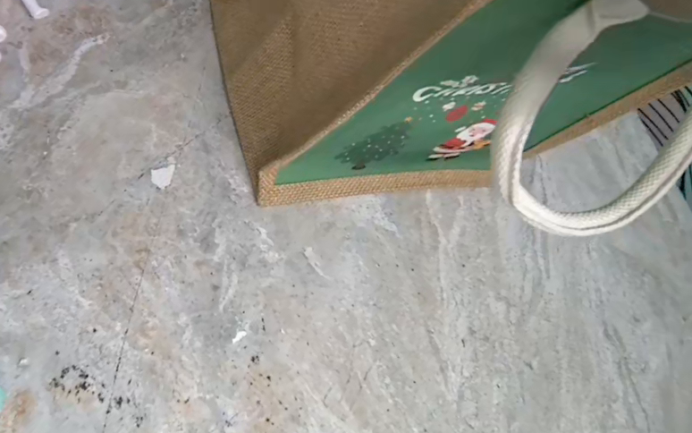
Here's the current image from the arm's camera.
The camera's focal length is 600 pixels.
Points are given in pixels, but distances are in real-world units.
The distance from the spot at pixel [621, 403] to the spot at pixel [374, 209] is 24.8 cm.
The distance between the lens and the spot at pixel [333, 132] is 37.4 cm.
In camera coordinates, the spot at pixel [609, 364] has a depth of 56.1 cm.
The camera's distance to the spot at pixel [374, 209] comes out to 48.2 cm.
